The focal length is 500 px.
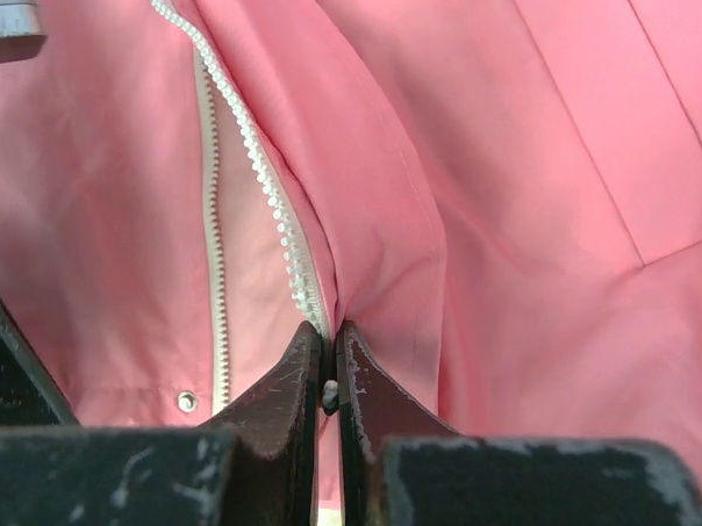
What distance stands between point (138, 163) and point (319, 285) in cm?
15.9

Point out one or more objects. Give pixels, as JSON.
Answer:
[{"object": "white zipper teeth", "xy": [255, 153]}]

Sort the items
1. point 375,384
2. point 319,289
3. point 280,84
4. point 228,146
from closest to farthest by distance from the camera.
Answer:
point 375,384, point 319,289, point 280,84, point 228,146

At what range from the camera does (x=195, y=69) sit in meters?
0.232

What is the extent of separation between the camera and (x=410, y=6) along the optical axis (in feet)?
0.651

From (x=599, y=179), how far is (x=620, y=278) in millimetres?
35

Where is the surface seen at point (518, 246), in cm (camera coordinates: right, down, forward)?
(6.2, -0.6, 18.5)

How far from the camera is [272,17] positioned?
16.2cm

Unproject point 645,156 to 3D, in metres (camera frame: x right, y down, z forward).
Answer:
(0.101, -0.037, 0.171)

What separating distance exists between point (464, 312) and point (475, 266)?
0.018m

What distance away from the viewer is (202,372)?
24.5cm

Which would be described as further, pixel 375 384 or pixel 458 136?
pixel 458 136

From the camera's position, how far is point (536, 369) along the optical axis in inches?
7.12

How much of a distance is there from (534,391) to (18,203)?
0.807 feet

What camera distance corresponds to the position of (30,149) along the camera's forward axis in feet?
0.786

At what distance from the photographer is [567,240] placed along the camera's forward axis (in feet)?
0.589

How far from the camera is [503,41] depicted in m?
0.187

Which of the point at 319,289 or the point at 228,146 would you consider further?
the point at 228,146
